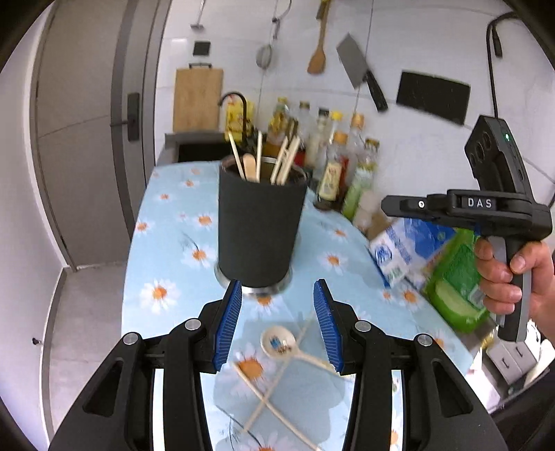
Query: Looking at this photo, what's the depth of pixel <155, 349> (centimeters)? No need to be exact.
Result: 7 centimeters
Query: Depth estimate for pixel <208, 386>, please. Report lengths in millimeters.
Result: 173 millimeters
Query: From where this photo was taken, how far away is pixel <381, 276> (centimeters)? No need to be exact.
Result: 36 centimeters
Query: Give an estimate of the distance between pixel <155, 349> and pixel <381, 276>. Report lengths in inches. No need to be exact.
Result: 15 inches
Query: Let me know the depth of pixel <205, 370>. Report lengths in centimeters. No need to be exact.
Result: 6 centimeters
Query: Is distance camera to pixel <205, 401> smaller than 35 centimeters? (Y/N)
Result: Y
